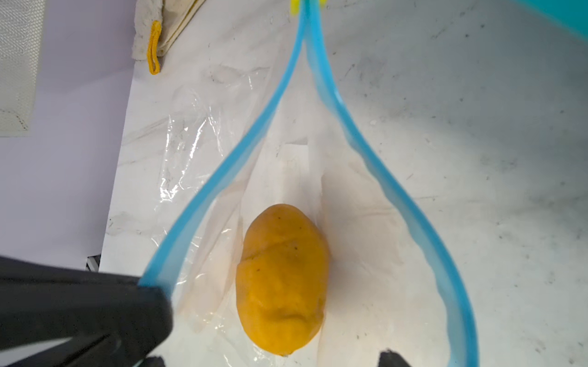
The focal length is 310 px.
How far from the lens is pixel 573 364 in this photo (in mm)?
145

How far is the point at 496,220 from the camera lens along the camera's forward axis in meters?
0.167

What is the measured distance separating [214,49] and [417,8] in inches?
8.33

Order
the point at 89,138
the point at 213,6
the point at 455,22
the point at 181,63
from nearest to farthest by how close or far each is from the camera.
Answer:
1. the point at 455,22
2. the point at 213,6
3. the point at 181,63
4. the point at 89,138

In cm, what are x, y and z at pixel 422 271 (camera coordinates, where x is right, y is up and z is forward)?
(7.3, -4.8, 18.7)

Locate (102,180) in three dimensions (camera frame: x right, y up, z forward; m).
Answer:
(-0.346, 0.006, 0.532)

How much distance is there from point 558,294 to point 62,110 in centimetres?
59.2

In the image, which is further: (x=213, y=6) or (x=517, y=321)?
(x=213, y=6)

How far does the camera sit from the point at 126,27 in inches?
19.03

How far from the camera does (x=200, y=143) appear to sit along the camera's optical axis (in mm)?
341

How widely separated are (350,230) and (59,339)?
174mm

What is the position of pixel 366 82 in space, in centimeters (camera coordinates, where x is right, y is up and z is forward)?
(4.7, 6.3, 21.7)

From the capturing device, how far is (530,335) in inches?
6.11

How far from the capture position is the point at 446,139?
18.3cm

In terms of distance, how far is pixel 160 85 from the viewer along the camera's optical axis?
410mm

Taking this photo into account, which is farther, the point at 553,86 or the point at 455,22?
the point at 455,22

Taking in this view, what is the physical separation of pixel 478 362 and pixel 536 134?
0.108m

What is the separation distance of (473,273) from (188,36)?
1.194 ft

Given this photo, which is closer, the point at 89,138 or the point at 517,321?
the point at 517,321

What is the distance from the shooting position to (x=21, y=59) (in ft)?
1.024

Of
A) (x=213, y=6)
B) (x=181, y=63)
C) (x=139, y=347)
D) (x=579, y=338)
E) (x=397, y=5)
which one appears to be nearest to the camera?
(x=139, y=347)

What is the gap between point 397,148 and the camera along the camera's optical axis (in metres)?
0.201

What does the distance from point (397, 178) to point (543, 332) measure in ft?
0.317
